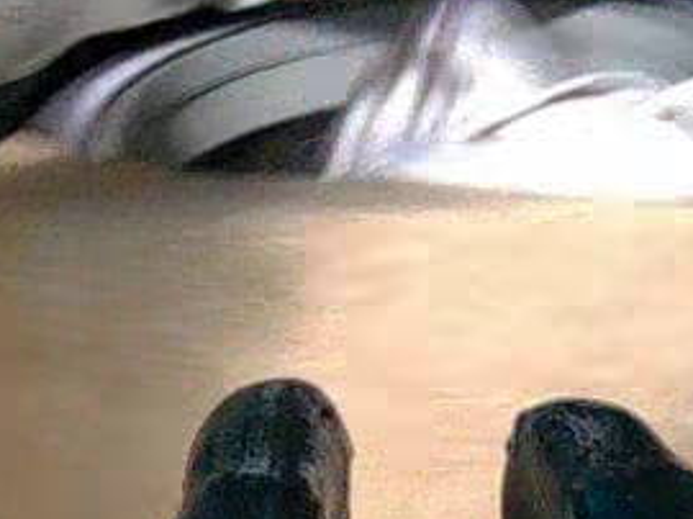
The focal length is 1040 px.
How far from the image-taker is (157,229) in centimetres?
38.5

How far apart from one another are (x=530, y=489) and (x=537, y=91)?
0.288m

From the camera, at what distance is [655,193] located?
34.0cm

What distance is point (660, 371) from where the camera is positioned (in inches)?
13.89

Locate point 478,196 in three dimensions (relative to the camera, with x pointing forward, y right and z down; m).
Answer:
(0.361, 0.046, -0.021)

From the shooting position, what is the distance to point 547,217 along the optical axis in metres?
0.350

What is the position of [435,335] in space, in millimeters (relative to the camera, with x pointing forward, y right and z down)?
(367, 31, 27)

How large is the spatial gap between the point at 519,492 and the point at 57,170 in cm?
32.9

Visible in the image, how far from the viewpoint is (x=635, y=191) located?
1.121ft

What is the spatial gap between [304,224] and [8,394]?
14.0 cm

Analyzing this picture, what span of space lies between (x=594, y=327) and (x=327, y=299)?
9.4 centimetres

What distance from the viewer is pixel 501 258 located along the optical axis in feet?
1.165

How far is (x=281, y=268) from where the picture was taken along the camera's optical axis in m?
0.377

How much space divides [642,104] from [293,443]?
0.948 ft

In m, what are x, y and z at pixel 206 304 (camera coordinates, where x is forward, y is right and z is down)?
(0.384, -0.052, 0.017)

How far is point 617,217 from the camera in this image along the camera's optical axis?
0.344 meters

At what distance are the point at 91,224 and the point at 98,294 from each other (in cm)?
2.6

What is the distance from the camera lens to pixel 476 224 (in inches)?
14.03
